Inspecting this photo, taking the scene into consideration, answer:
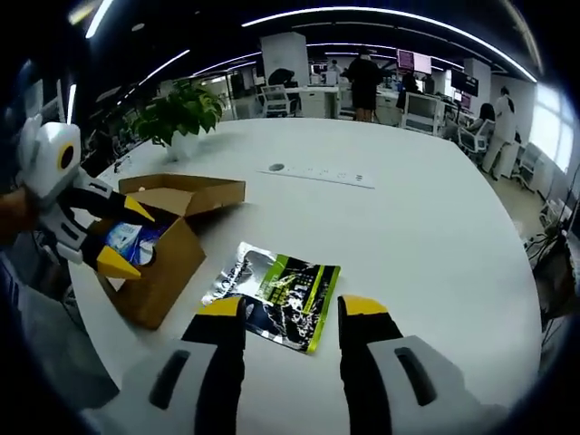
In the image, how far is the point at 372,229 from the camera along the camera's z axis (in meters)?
0.30

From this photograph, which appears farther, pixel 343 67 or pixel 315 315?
pixel 343 67

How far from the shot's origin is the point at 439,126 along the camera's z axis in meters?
1.81

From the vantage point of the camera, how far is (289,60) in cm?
407.2

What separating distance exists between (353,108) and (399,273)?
2.81 m

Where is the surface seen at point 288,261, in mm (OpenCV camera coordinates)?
(-3, 67, 267)

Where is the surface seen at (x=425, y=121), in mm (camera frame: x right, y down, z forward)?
(1662, -1143, 1713)

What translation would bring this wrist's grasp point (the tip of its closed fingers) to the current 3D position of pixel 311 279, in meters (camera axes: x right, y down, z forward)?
(0.016, 0.030, 0.113)

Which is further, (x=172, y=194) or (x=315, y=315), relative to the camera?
(x=172, y=194)

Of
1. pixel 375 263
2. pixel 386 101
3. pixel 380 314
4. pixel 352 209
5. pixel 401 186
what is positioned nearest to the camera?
pixel 380 314

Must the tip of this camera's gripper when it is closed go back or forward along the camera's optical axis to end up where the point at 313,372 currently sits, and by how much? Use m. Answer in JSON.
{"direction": "forward", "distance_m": 0.023}

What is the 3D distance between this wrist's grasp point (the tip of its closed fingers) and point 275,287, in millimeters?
119

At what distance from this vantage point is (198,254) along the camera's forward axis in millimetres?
267

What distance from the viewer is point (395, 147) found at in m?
0.56

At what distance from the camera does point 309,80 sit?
176.65 inches

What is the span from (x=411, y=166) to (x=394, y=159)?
56mm

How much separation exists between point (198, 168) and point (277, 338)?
1.851ft

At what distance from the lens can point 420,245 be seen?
10.15 inches

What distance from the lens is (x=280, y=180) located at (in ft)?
1.45

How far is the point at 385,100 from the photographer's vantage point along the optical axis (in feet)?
6.97

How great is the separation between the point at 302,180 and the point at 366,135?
0.42 meters

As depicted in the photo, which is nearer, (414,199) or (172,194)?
(414,199)

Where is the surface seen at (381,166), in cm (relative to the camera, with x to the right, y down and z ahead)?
(24.3, -13.0, 46.1)

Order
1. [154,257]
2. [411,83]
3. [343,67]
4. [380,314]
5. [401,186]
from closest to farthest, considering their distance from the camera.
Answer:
1. [380,314]
2. [154,257]
3. [401,186]
4. [411,83]
5. [343,67]

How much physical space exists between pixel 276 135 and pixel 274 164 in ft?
0.89

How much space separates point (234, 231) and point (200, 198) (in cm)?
9.5

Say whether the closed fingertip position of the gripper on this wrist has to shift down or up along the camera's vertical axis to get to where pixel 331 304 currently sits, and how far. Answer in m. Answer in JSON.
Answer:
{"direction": "down", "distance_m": 0.054}
